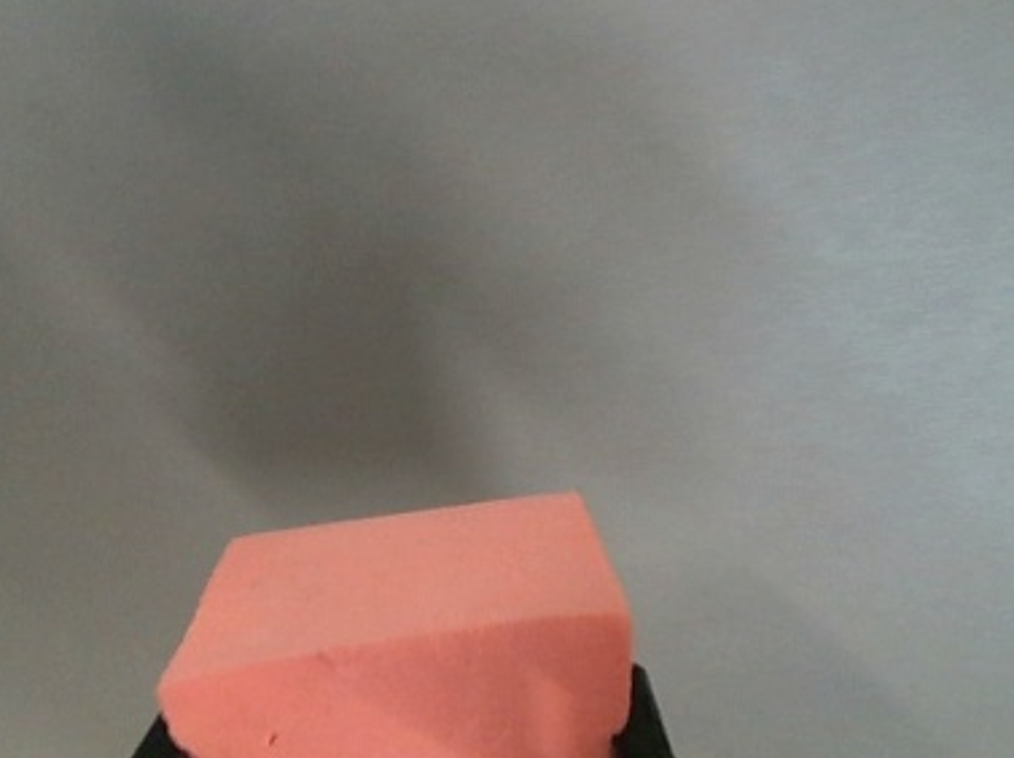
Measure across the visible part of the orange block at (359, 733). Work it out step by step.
Actual span ≈ 5.6 cm
Edge pixels: (173, 733), (614, 733)
Apparent span = 614 - 173 = 441 px
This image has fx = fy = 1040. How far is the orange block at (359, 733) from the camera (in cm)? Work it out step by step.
Distance from the camera = focal length × actual span / apparent span = 1040 × 5.6 / 441 = 13.2 cm
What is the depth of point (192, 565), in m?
0.311
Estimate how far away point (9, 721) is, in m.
0.332
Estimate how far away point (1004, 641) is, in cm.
27.5
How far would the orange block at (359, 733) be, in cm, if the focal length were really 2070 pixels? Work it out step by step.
Distance from the camera = focal length × actual span / apparent span = 2070 × 5.6 / 441 = 26.3 cm
